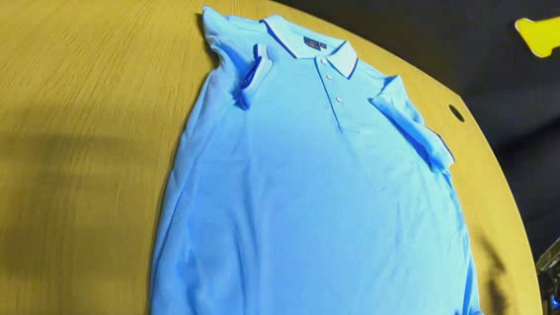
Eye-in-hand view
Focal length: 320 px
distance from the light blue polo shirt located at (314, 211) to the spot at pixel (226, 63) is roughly 19.6 centimetres
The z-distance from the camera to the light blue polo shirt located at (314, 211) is 26.0 centimetres.
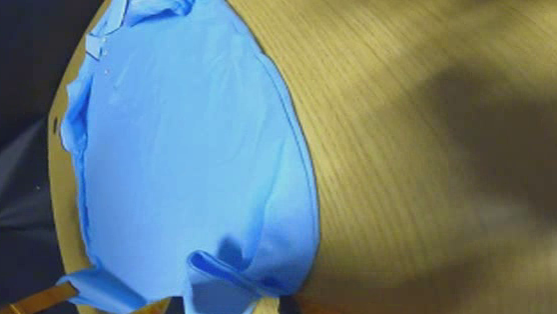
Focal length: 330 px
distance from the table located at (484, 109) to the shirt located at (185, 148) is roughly 20.4 centimetres
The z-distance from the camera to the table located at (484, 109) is 10.9 centimetres.
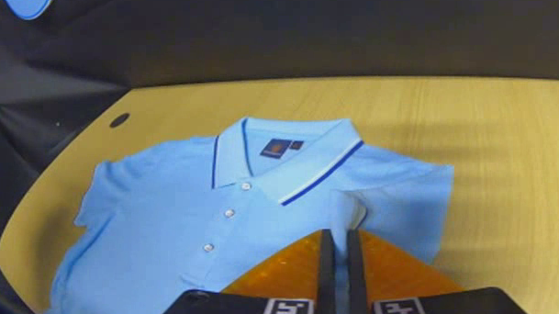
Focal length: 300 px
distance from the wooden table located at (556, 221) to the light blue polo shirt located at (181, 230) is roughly 36.1 centimetres
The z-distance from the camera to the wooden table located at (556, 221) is 15.4 centimetres.
